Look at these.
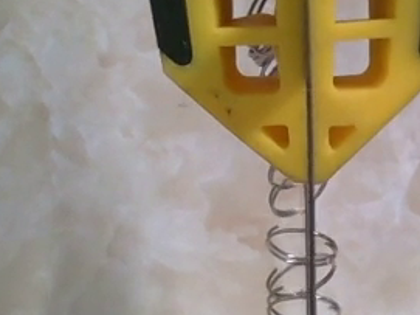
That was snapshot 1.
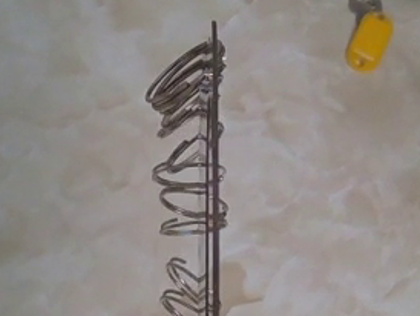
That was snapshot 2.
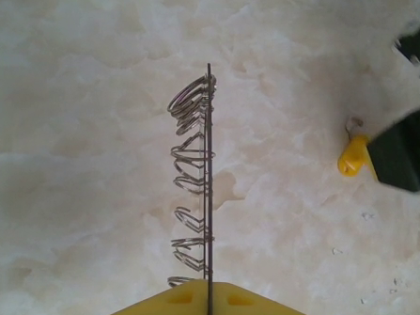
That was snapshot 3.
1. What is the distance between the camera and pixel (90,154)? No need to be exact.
26 cm
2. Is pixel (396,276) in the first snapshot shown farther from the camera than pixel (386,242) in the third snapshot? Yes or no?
no
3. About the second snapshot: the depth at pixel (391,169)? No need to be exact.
38 cm
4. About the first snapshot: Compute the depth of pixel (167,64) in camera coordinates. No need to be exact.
11 cm
